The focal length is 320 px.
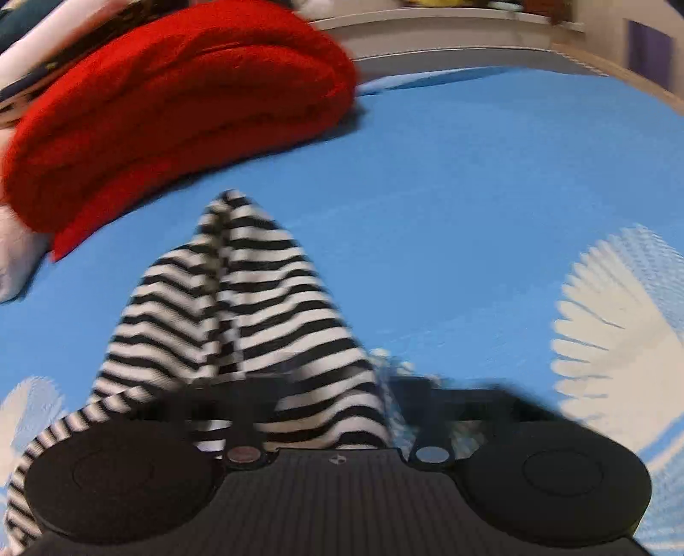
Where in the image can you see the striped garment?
(240,299)

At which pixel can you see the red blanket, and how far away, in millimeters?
(170, 107), 286 millimeters

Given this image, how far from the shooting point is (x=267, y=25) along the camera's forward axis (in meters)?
0.253

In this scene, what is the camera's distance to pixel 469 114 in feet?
1.133

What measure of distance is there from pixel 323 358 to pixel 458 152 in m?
0.256

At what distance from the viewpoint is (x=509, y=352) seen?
0.155 meters

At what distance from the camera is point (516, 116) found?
32.6 cm

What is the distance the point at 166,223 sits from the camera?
32.2 cm

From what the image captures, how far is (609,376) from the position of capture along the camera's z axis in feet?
0.416

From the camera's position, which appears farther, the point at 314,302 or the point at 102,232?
the point at 102,232

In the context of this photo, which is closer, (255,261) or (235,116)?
(255,261)

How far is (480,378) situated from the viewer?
151mm

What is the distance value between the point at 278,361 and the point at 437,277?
0.369ft

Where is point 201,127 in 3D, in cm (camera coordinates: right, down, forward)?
(-17.1, -19.4, 32.6)

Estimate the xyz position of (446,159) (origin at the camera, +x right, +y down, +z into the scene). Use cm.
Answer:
(10.3, -12.5, 28.3)

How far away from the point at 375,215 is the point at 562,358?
173 millimetres

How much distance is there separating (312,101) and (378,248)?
0.764 feet

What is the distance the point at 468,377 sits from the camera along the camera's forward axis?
15.3 cm

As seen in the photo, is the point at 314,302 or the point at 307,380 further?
the point at 314,302
